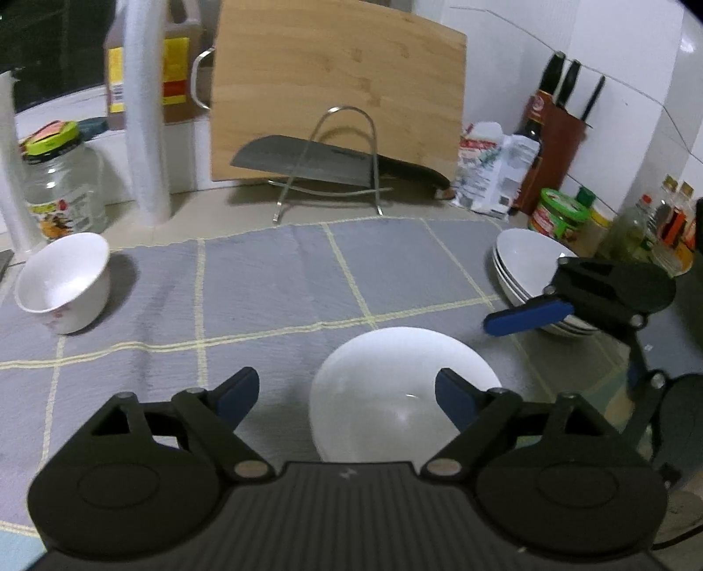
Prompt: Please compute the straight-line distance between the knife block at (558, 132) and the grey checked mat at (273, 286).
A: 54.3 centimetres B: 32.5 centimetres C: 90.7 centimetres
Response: A

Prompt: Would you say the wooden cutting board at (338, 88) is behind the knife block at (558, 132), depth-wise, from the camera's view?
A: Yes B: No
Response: B

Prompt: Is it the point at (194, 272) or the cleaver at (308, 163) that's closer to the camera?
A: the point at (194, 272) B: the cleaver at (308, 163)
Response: A

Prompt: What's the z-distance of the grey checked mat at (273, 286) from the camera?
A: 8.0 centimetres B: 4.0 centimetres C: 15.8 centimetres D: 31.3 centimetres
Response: D

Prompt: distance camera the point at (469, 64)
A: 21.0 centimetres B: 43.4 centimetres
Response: B

